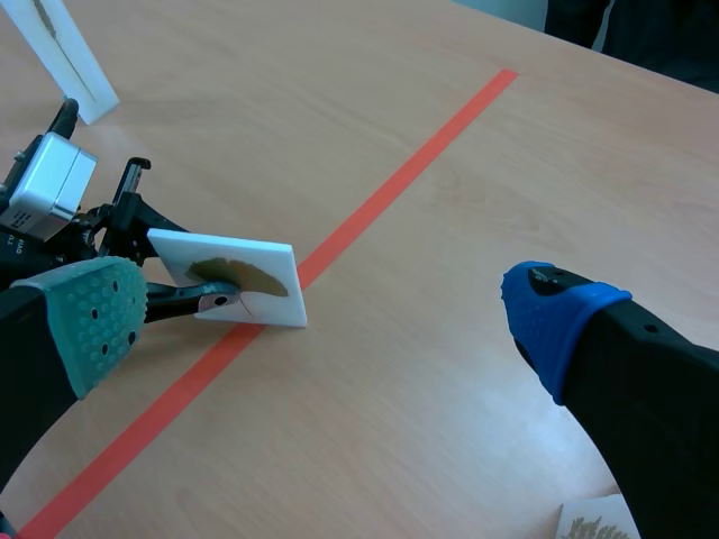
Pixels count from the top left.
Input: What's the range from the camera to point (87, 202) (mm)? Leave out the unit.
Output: 416
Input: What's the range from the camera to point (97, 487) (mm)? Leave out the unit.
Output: 284
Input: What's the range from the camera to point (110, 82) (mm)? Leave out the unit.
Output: 518
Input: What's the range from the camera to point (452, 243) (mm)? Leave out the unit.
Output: 387
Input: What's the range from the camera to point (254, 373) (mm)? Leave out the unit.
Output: 325
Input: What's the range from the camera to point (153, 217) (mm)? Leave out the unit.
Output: 287
